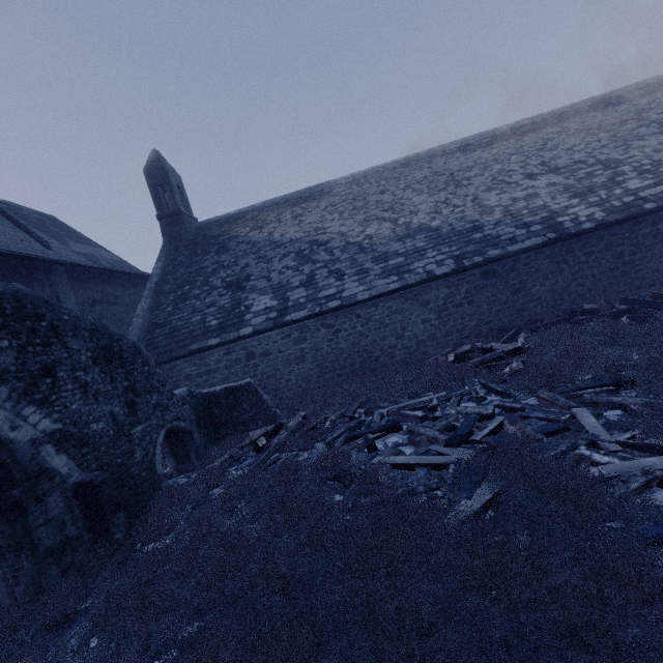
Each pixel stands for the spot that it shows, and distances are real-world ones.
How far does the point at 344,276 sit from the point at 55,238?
501 inches

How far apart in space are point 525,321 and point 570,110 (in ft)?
43.1

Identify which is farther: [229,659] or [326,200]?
[326,200]

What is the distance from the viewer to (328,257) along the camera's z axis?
12.7 meters

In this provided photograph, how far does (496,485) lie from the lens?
375 cm

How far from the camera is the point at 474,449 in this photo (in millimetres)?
4984

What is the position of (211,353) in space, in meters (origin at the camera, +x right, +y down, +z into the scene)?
(-4.04, 0.75, 11.20)

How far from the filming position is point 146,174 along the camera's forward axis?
53.6ft

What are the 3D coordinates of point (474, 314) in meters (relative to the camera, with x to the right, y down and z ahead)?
(4.75, -0.57, 10.98)

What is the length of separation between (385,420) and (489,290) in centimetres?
624

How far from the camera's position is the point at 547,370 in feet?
21.4

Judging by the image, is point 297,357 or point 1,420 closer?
point 1,420

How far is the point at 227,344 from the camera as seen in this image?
1114 centimetres

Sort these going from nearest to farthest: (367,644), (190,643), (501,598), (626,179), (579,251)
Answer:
(367,644) → (501,598) → (190,643) → (579,251) → (626,179)

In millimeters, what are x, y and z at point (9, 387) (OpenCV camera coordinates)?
(-4279, 751, 4410)

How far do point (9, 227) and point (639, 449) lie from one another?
55.9ft

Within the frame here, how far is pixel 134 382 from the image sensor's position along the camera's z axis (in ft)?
21.6

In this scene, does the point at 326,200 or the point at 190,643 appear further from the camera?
the point at 326,200

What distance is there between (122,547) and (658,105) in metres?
24.5

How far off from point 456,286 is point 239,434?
8068mm

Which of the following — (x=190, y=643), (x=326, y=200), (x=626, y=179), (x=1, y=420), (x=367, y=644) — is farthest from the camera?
(x=326, y=200)

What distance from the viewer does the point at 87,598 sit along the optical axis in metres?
4.39

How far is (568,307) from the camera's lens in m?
10.9
